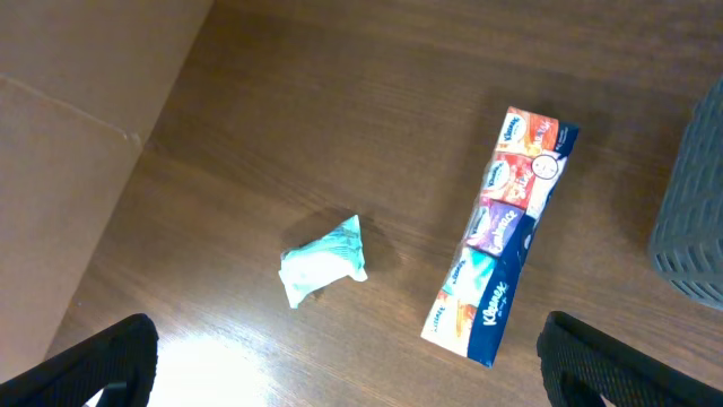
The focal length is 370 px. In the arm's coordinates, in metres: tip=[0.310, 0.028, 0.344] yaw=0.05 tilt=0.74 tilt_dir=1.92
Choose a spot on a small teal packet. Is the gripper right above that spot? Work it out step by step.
Small teal packet: at (328, 260)
Where the gripper would land: (437, 305)
Offset right in the picture ~ -0.127 m
Offset up in the picture ~ 0.049 m
Picture right, in the arm's axes = (cos(yaw), sin(yaw)) = (cos(0.05), sin(0.05)) = (0.999, 0.050)
Picture up, in the arm's axes = (-sin(yaw), cos(yaw)) = (-0.050, 0.999)
Move = offset right * picture right + offset up * picture up = -0.127 * (0.999, 0.050) + 0.049 * (-0.050, 0.999) = (-0.129, 0.043) m
Goal = tip + move = (0.310, 0.028) + (-0.129, 0.043) = (0.181, 0.071) m
Length of the move = sqrt((-0.129)**2 + 0.043**2) = 0.136 m
Lined up (within 0.02 m)? 0.136 >= 0.02, so no
